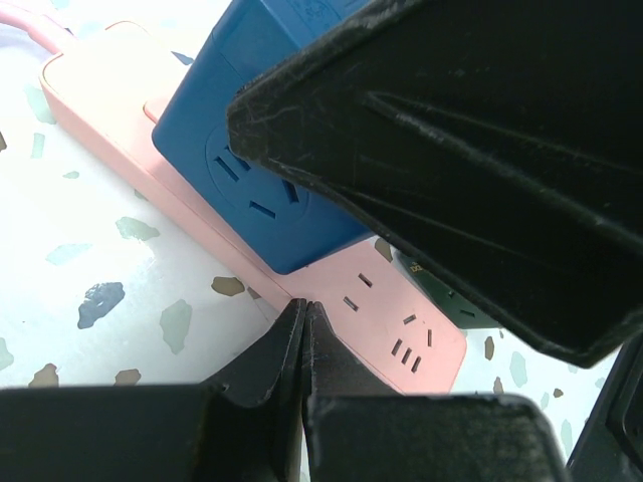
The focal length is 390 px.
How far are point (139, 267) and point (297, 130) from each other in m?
0.108

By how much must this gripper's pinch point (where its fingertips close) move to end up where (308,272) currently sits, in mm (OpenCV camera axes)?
(1, -13, 9)

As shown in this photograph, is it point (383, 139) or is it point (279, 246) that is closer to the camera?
point (383, 139)

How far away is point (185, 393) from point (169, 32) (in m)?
0.192

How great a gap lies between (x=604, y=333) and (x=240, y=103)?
72 mm

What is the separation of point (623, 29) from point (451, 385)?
0.533 feet

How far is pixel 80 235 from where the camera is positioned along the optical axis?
14.4 centimetres

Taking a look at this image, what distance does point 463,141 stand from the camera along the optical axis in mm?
59

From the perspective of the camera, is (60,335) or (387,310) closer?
(60,335)

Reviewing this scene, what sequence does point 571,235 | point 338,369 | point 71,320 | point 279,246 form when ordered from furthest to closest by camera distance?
1. point 71,320
2. point 279,246
3. point 338,369
4. point 571,235

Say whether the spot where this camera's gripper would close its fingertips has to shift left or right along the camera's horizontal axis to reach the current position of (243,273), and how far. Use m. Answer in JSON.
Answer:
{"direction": "left", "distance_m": 0.026}

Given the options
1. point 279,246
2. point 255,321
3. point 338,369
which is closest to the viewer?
point 338,369

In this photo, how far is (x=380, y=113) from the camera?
0.206ft

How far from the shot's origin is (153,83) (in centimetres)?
14.3

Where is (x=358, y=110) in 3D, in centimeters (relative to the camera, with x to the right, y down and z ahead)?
(0.5, -2.2, 6.5)

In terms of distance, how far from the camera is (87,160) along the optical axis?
0.151 meters

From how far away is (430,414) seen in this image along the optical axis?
0.105 ft

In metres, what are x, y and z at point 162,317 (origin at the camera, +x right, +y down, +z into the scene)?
(-0.064, 0.029, 0.152)

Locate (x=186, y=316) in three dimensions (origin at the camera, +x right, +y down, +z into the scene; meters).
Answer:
(-0.057, 0.029, 0.156)

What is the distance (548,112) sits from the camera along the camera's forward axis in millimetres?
52

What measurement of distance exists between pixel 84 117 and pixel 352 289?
11.5 centimetres

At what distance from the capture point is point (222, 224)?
0.144m

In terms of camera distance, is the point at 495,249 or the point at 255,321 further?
the point at 255,321

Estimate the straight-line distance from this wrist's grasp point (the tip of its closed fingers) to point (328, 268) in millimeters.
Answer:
21

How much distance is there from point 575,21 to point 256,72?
0.058m

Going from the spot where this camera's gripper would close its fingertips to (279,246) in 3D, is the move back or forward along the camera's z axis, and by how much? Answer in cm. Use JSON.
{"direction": "back", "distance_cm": 3.3}

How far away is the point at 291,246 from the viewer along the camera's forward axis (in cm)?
11.3
